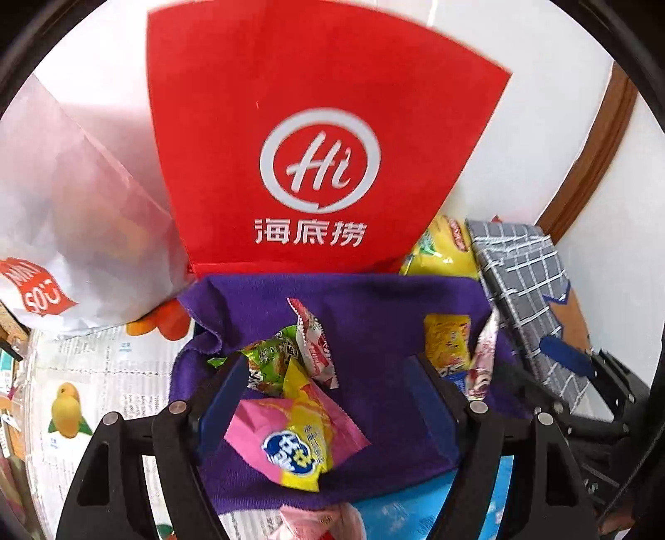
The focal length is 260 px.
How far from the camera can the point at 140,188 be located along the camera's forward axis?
178 mm

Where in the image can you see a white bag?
(75, 233)

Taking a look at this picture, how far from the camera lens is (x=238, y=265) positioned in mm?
233

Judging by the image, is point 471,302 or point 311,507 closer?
point 311,507

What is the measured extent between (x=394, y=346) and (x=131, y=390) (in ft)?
0.91

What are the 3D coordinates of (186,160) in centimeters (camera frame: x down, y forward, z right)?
(-8.5, 13.4, -9.3)

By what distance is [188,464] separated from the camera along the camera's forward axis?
0.155 ft

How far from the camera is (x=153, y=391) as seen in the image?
0.616 feet

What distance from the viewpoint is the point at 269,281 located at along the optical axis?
9.64 inches

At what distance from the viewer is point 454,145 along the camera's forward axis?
150 mm

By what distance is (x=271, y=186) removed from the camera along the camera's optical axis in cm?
16.9

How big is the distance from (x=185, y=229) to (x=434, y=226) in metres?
0.30

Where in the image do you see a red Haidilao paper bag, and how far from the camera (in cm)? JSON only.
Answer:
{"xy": [316, 158], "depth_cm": 15.6}

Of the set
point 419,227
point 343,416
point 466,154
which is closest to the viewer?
point 466,154

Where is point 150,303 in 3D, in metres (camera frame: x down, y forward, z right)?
(0.016, 0.219, -0.184)

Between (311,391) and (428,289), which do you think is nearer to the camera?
(311,391)

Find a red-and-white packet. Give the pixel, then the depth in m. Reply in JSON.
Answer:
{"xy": [318, 349], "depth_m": 0.197}

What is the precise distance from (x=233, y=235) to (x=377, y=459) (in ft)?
0.77

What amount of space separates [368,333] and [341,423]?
104 millimetres

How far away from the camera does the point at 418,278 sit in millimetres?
282

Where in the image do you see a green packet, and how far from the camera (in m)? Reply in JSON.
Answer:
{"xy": [270, 357], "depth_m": 0.181}

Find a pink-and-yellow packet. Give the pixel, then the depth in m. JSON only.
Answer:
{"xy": [299, 436], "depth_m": 0.138}

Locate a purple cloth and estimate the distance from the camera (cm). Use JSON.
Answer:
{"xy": [374, 316], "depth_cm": 27.5}
